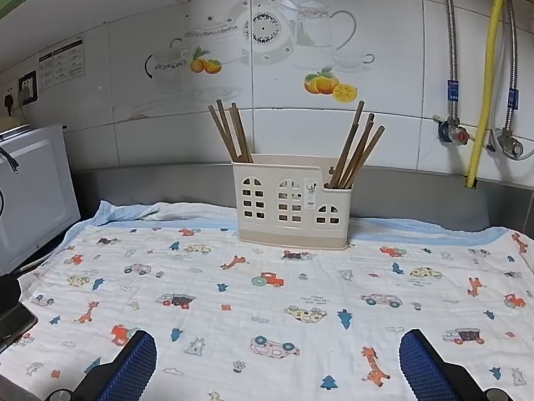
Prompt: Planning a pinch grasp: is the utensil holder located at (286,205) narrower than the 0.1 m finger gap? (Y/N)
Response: N

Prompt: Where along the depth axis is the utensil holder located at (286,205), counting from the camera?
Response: 49.8 cm

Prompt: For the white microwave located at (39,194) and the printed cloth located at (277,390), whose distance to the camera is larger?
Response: the white microwave

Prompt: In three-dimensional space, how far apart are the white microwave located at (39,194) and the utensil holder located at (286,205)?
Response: 51.1 cm

